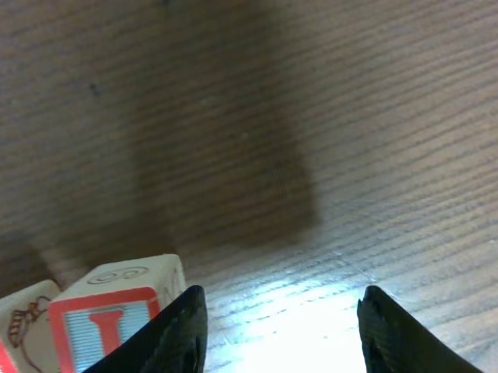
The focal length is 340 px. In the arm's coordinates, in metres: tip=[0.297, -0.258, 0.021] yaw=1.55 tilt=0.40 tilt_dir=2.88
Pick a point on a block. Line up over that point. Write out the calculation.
Block: pixel (119, 295)
Going straight down, the gripper lands at: (269, 271)
Offset right in the picture ≈ -0.043 m
Offset up in the picture ≈ 0.003 m
Picture right, in the arm's axes = (cos(yaw), sin(yaw)) = (cos(1.55), sin(1.55)) = (0.021, 1.000)
Picture up, in the arm's axes = (-sin(yaw), cos(yaw)) = (-1.000, 0.021)
Move = offset right × picture right + offset up × picture up = -0.043 × (0.021, 1.000) + 0.003 × (-1.000, 0.021) = (-0.004, -0.043) m
New position = tip + move = (0.297, -0.258) + (-0.004, -0.043) = (0.293, -0.301) m
Length of the move = √((-0.004)² + (-0.043)²) = 0.043 m
Lined up already (within 0.02 m)? 0.043 ≥ 0.02, so no
